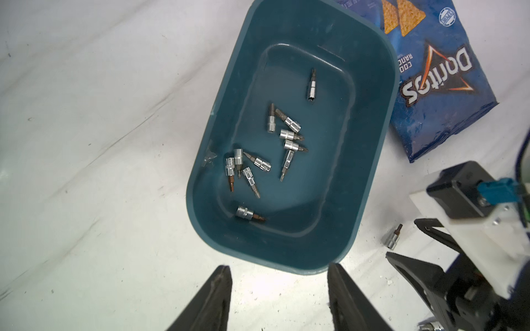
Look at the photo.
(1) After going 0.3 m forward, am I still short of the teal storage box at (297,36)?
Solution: nope
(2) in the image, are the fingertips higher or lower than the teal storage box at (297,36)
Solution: The fingertips are lower in the image.
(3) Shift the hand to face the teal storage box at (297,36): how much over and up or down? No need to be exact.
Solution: Shift it 0.03 m right and 0.12 m up.
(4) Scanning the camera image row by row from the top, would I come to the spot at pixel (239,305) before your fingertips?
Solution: Nope.
